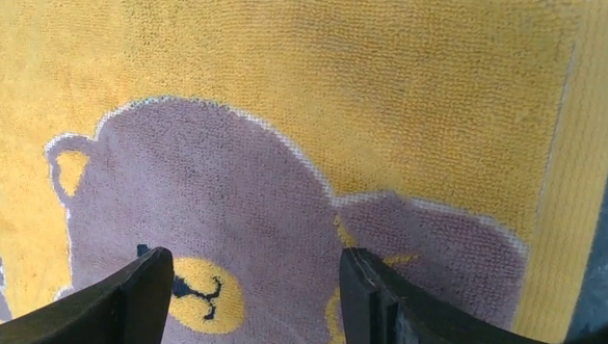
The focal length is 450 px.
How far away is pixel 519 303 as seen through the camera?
132 millimetres

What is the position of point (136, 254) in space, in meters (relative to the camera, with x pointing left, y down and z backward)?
(0.076, 0.037, -0.198)

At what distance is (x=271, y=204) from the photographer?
162 millimetres

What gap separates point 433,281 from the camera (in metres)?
0.14

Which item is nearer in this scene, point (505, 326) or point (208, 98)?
point (505, 326)

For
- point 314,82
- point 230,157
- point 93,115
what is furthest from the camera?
point 93,115

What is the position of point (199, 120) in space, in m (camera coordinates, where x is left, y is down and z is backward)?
(0.039, -0.019, -0.168)

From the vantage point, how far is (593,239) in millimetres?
121

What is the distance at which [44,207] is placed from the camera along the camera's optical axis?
0.22 m

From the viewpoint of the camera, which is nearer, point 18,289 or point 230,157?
point 230,157

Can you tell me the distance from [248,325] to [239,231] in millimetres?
41

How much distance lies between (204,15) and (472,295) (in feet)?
0.41

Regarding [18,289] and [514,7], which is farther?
[18,289]

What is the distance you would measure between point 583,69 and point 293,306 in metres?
0.12

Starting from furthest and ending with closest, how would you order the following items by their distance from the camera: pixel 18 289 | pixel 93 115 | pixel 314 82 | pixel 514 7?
pixel 18 289 > pixel 93 115 > pixel 314 82 > pixel 514 7

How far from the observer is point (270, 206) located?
163 mm

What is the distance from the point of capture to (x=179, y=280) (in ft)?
0.62

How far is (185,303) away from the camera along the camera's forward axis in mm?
190

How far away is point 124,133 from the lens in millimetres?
185

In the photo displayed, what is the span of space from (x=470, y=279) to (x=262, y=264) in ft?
0.24

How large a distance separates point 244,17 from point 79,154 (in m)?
0.10

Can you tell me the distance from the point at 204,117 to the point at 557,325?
0.13 m

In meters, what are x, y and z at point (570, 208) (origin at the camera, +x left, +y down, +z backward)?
(-0.070, 0.010, -0.122)
